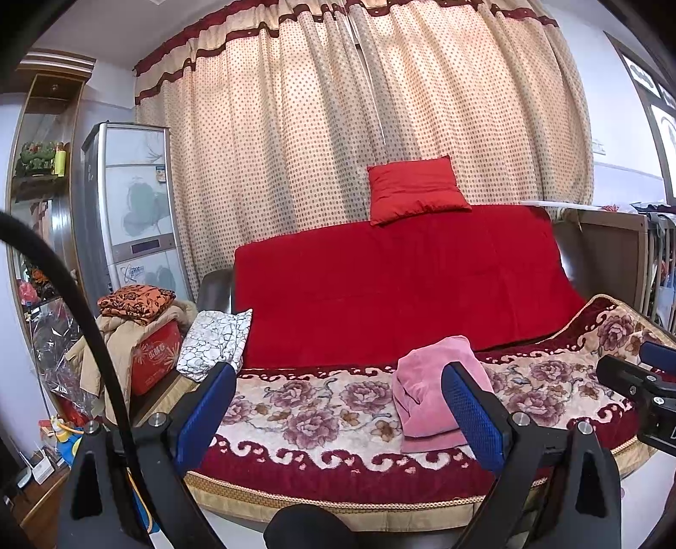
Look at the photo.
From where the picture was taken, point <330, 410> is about 563 millimeters away.
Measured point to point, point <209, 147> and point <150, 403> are 1255 millimeters apart.
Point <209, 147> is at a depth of 1195 millimeters.
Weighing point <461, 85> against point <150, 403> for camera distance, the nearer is point <150, 403>.
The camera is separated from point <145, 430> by 58 millimeters.
